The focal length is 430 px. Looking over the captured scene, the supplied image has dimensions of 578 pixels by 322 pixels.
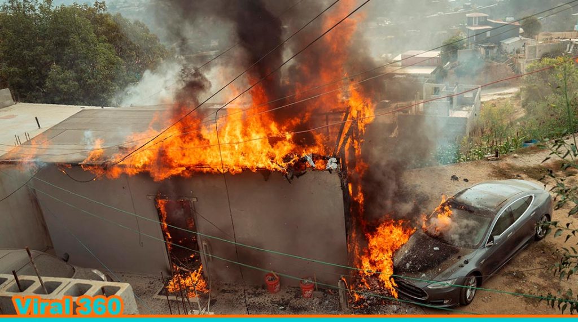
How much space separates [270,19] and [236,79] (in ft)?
6.20

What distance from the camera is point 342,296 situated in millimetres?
8039

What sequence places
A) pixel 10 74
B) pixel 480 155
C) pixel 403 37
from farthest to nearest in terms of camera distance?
pixel 403 37, pixel 10 74, pixel 480 155

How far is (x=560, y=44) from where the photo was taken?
132ft

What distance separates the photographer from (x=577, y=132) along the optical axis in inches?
584

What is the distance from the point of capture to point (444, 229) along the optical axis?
8.61m

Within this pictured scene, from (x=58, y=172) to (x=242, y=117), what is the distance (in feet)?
14.0

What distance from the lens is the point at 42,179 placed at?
31.9 feet

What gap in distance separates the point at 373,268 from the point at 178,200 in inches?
170

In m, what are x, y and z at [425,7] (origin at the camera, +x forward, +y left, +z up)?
(62.41, -19.79, 22.25)

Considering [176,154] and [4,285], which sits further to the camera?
[176,154]

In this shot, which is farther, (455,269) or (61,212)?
(61,212)

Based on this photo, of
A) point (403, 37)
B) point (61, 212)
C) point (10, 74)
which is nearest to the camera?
point (61, 212)

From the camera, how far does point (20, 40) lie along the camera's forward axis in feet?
76.9

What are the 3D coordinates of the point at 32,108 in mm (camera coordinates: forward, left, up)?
(16328, 9744, 2004)

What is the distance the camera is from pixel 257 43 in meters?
10.7

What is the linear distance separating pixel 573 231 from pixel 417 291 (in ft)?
10.8

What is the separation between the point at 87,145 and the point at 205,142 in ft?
10.7

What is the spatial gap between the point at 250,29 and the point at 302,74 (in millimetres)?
1711

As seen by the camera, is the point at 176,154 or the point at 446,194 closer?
the point at 176,154

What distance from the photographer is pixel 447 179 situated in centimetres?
1252

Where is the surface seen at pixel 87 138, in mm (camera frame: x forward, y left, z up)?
(10539, 4947, 547)

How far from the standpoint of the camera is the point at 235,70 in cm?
1157
